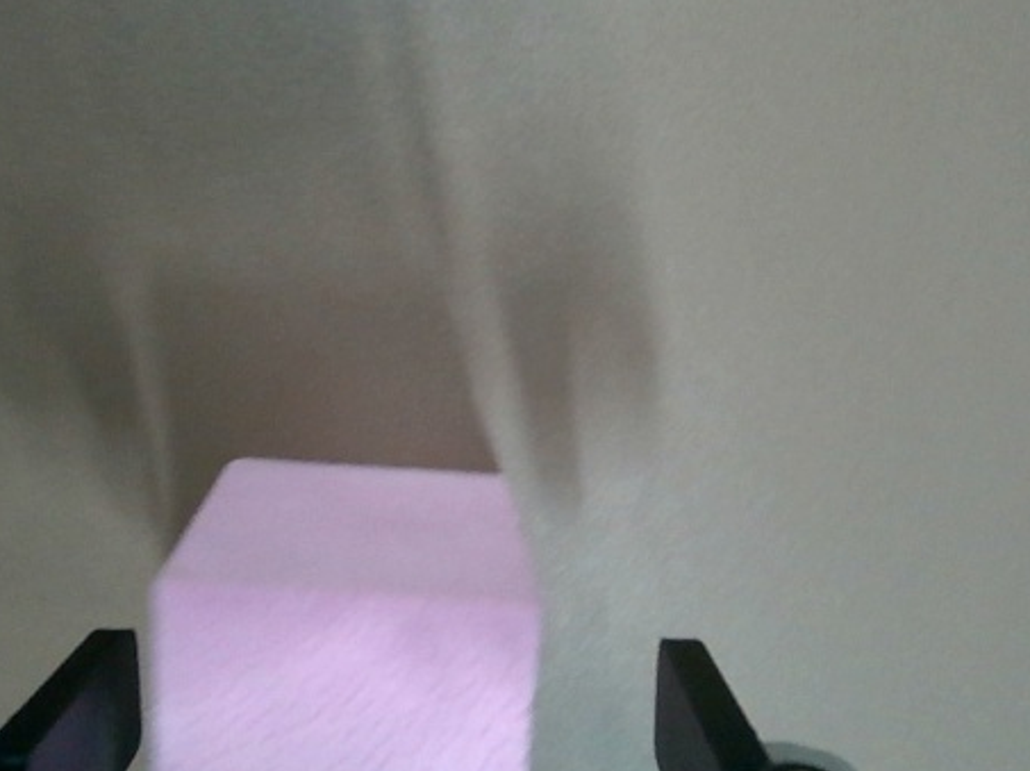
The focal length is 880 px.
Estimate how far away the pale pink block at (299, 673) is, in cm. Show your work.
True span ≈ 5.3 cm
Opposite edges: (153, 673), (533, 673)
Span in pixels = 533 − 153 = 380 px
Distance from the camera = focal length × true span / span in pixels = 880 × 5.3 / 380 = 12.3 cm
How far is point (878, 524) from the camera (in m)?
0.201
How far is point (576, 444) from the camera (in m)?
0.195
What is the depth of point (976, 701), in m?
0.211
